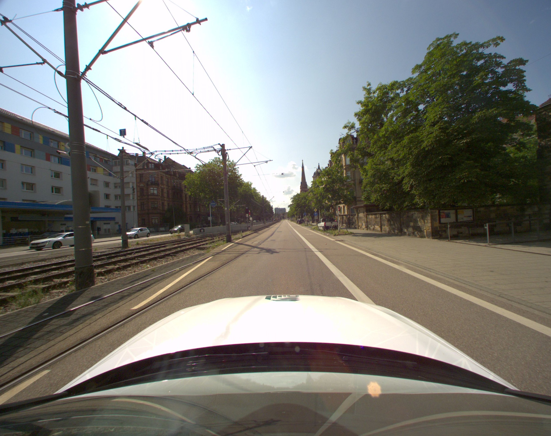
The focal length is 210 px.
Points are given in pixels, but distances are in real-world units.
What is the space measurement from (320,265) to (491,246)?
7523 mm

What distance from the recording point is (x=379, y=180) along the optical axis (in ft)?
51.5

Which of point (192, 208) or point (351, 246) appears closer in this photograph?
point (351, 246)

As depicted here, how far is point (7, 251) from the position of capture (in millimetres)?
19133

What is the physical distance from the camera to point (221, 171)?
1607 cm

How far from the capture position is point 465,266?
5.81 metres

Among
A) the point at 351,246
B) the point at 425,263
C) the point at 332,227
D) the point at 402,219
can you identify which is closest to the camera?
the point at 425,263

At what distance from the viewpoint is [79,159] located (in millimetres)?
5257

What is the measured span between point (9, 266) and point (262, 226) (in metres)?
32.4

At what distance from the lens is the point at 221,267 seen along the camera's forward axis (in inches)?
270

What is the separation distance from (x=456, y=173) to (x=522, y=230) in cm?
597

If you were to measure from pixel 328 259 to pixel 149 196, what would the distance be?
55.1 meters

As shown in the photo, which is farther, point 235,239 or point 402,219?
point 235,239

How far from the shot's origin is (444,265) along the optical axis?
6.05m

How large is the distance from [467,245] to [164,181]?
62.3 m

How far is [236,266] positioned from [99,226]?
55.1 m

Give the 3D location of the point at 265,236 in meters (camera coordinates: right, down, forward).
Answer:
(-1.28, 1.81, 19.31)

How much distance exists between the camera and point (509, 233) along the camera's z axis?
1043 centimetres

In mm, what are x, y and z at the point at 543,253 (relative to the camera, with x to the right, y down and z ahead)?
(8665, 1174, 6771)

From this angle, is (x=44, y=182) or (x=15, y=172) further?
(x=44, y=182)

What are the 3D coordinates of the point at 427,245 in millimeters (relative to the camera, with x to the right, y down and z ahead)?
(6969, 1311, 9689)

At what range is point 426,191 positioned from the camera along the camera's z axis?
1134cm

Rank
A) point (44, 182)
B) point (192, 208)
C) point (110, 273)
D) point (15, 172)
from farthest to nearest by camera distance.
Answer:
point (192, 208), point (44, 182), point (15, 172), point (110, 273)
